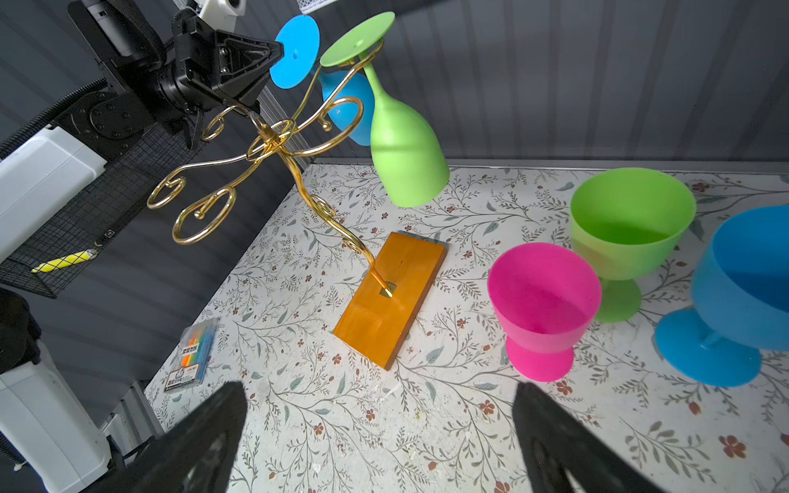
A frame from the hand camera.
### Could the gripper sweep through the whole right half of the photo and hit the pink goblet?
yes

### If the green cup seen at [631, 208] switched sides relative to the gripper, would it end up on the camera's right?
no

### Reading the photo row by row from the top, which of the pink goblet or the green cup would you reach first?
the green cup

